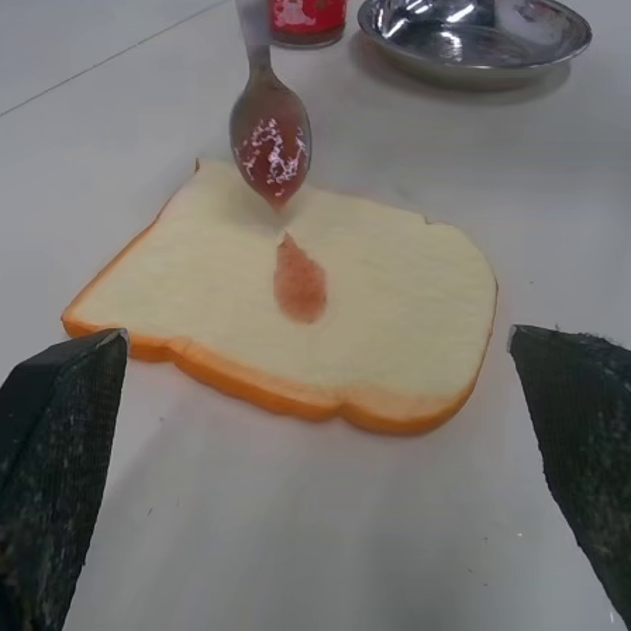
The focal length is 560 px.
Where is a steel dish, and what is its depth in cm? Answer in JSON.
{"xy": [473, 30], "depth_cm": 37.9}
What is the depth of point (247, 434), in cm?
17.0
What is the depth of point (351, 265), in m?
0.21
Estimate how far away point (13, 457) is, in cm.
6.1
